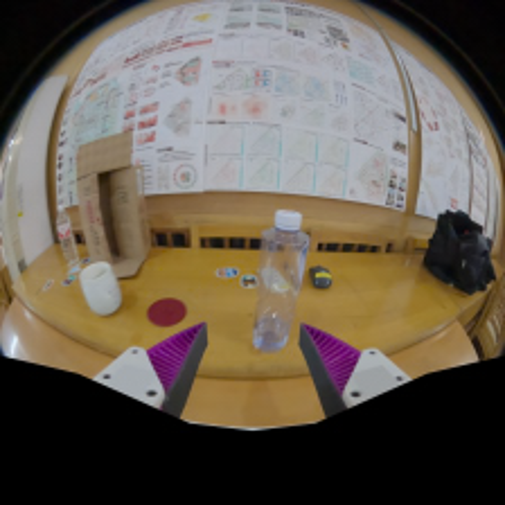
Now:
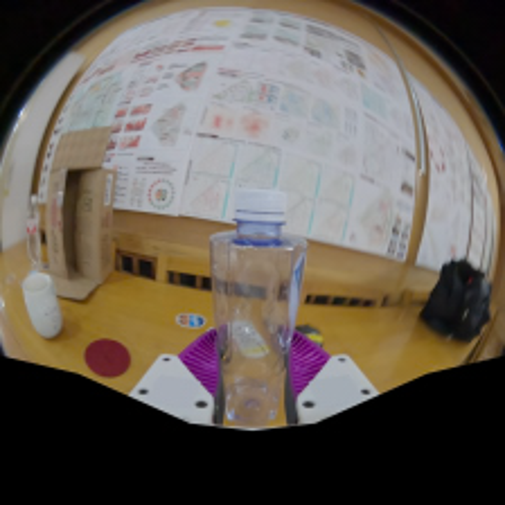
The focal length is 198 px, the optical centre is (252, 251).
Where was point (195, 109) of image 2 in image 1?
[200, 101]
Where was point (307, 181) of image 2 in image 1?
[307, 149]
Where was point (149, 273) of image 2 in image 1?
[183, 243]
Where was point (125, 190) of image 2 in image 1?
[151, 179]
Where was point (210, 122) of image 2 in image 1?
[216, 111]
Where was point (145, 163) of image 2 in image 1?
[165, 153]
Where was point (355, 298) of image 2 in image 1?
[361, 245]
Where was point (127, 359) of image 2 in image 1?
[184, 309]
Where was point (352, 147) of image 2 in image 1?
[344, 115]
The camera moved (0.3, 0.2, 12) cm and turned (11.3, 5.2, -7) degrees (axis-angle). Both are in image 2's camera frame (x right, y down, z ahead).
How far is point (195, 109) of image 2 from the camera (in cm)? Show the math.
Same point in image 1: (200, 101)
Lens distortion: too large to triangulate
Estimated depth ≈ 44.6 cm
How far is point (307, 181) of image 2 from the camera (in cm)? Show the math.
Same point in image 1: (307, 149)
Lens distortion: too large to triangulate
Estimated depth ≈ 52.4 cm
